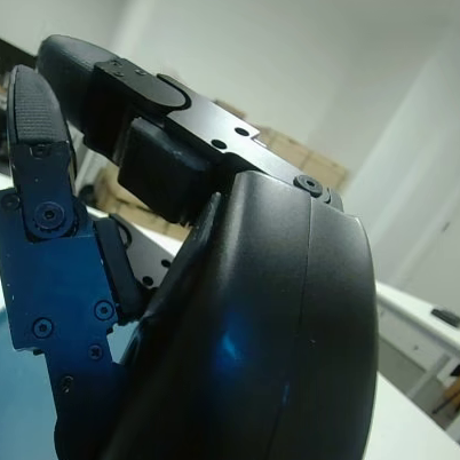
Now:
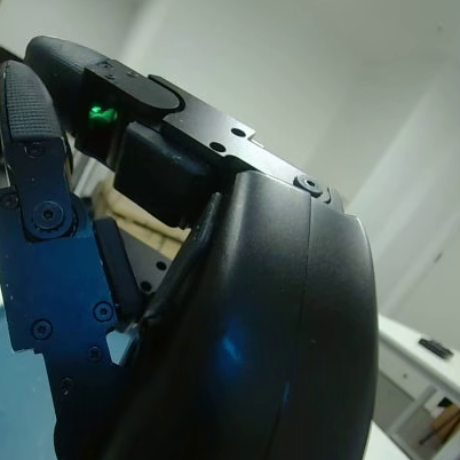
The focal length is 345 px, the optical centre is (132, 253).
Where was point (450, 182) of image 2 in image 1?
[456, 150]
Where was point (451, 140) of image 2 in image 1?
[456, 107]
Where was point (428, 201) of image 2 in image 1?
[434, 171]
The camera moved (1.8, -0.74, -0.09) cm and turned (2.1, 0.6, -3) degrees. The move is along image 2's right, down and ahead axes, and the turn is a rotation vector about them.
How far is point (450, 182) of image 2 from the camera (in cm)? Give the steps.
Match in image 1: (456, 150)
Lens distortion: too large to triangulate
Depth ≈ 316.4 cm
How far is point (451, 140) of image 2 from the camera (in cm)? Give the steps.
Match in image 1: (456, 107)
Lens distortion: too large to triangulate
Depth ≈ 302.3 cm
